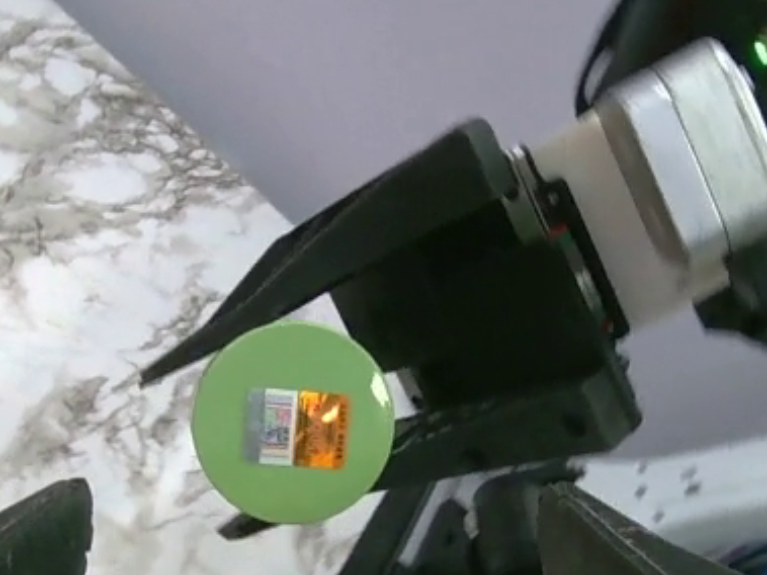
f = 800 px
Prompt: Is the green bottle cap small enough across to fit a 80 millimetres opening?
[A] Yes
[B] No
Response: [A] Yes

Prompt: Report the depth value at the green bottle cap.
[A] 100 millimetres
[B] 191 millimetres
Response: [B] 191 millimetres

